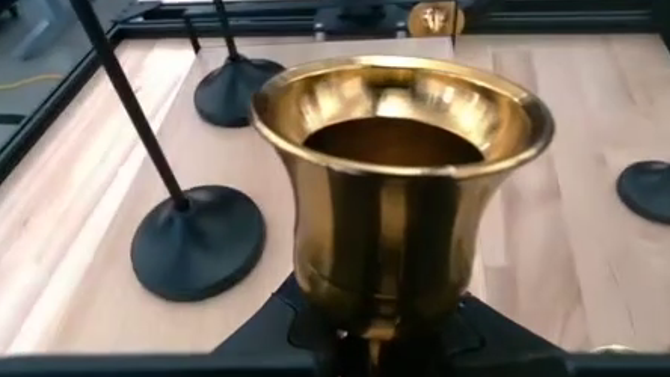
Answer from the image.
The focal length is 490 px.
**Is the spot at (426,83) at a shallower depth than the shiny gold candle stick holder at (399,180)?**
Nope

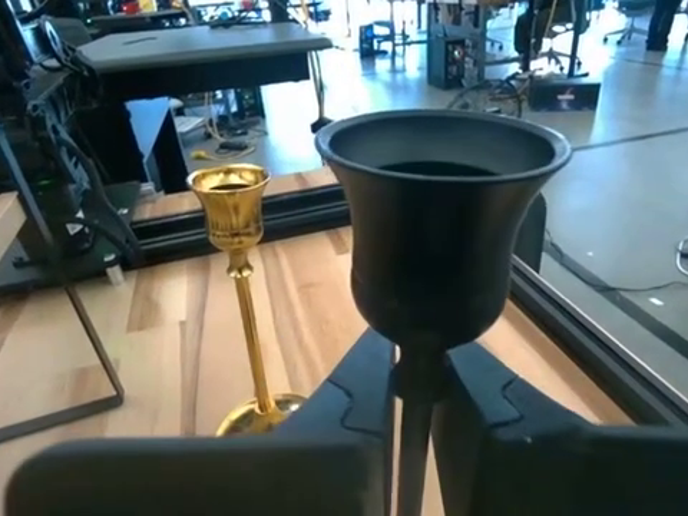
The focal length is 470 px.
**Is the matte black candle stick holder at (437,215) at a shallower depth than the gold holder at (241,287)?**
Yep

